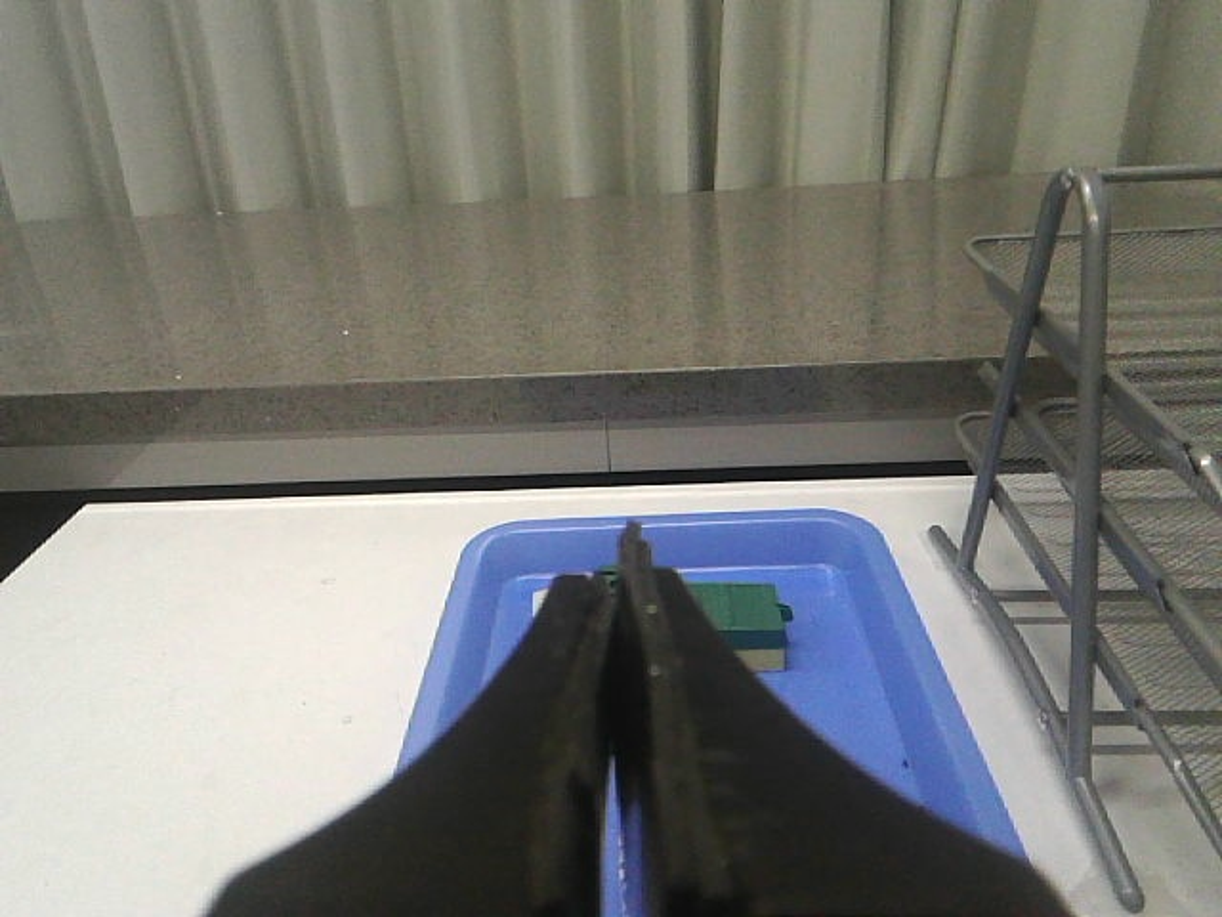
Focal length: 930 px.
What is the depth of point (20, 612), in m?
0.624
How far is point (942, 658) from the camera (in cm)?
52.9
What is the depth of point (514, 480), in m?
0.744
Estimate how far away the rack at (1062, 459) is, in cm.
40.3
